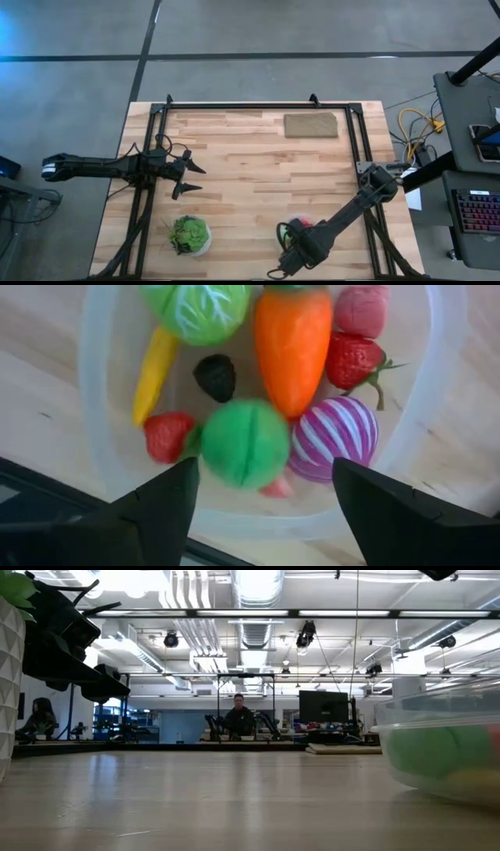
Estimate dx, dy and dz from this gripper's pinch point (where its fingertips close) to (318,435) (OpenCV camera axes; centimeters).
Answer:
(2.8, -1.3, 3.2)

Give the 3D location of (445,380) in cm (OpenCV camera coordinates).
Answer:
(14.1, -3.3, 18.1)

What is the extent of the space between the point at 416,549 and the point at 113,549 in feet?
0.23

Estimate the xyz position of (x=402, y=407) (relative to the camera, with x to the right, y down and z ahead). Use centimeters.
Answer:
(11.1, -1.4, 18.2)

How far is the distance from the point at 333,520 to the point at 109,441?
18.9cm

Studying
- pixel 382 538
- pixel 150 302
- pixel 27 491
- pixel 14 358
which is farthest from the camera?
pixel 27 491

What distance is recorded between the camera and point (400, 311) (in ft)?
0.52

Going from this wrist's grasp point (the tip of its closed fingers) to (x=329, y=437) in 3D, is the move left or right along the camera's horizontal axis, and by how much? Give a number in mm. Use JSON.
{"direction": "right", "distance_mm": 34}

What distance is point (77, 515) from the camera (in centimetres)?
20.2

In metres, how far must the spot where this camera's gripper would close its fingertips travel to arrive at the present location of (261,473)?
0.02

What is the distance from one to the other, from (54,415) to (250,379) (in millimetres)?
137

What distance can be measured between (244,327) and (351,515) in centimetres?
11.4

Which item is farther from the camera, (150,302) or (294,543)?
(294,543)

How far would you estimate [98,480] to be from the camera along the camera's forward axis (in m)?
0.20

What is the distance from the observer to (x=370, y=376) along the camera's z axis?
0.15m

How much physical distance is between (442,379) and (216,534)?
0.21m

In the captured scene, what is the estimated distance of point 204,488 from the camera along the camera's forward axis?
7.38 inches

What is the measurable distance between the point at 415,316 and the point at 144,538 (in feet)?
0.64

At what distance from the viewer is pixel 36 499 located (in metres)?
0.19

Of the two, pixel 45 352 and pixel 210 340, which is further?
pixel 45 352

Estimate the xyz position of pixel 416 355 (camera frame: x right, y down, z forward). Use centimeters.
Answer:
(11.4, -4.9, 17.1)

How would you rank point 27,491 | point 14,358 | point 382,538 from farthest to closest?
point 27,491 → point 14,358 → point 382,538

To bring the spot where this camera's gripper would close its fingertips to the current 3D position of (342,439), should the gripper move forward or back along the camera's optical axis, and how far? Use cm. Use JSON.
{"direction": "forward", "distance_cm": 3.2}

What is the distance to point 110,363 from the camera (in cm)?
16.6

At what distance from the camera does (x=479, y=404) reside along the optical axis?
192 millimetres

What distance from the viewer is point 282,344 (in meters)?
0.13

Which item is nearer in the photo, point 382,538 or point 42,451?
point 382,538
